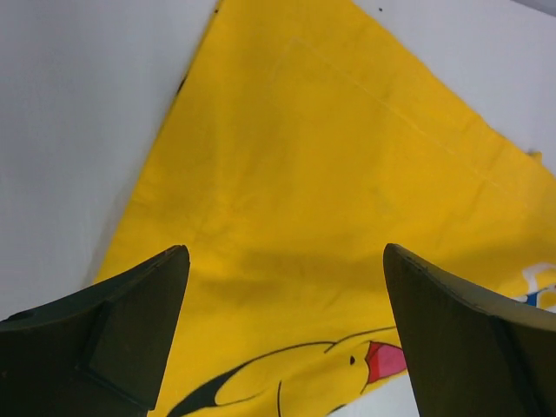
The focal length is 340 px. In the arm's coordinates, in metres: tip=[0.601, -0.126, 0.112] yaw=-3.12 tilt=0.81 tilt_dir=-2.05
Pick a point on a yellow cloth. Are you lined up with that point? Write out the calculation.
Yellow cloth: at (311, 148)
Spot straight below the gripper: (231, 220)
Offset right in the image ≈ 0.056 m
Offset up in the image ≈ 0.045 m
Image right, in the arm's axes = (cos(yaw), sin(yaw)) = (cos(-3.12), sin(-3.12)) = (-1.000, -0.022)
Image up, in the arm's axes = (-sin(yaw), cos(yaw)) = (0.022, -1.000)
Move = offset right · image right + offset up · image up = 0.056 · (-1.000, -0.022) + 0.045 · (0.022, -1.000) = (-0.055, -0.046) m
New position = tip + move = (0.601, -0.126) + (-0.055, -0.046) = (0.546, -0.172) m
Distance to move = √((-0.055)² + (-0.046)²) = 0.072 m
Lined up (within 0.02 m)? 0.072 ≥ 0.02, so no
